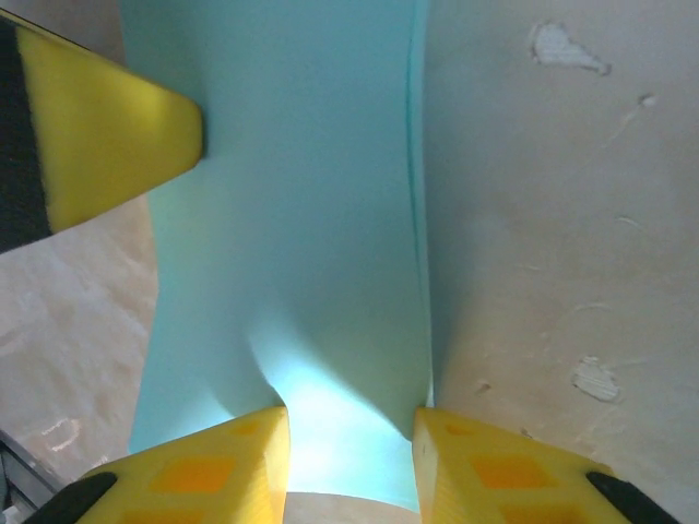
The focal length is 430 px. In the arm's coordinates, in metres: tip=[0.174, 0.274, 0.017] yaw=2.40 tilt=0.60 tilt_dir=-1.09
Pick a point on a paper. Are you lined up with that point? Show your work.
Paper: pixel (289, 239)
Spot straight below the gripper: (372, 409)
Error right in the image ≈ -0.022 m
Error up in the image ≈ 0.038 m
Image right, in the arm's axes = (cos(yaw), sin(yaw)) = (cos(2.40), sin(2.40)) = (-0.737, 0.675)
Image up, in the arm's axes = (-sin(yaw), cos(yaw)) = (-0.675, -0.737)
Move = error right × image right + error up × image up = -0.022 × (-0.737, 0.675) + 0.038 × (-0.675, -0.737) = (-0.009, -0.043) m
Goal = tip + move = (0.174, 0.274) + (-0.009, -0.043) = (0.165, 0.231) m
Distance to move = √((-0.009)² + (-0.043)²) = 0.044 m
Lined up (within 0.02 m)? 0.044 ≥ 0.02, so no
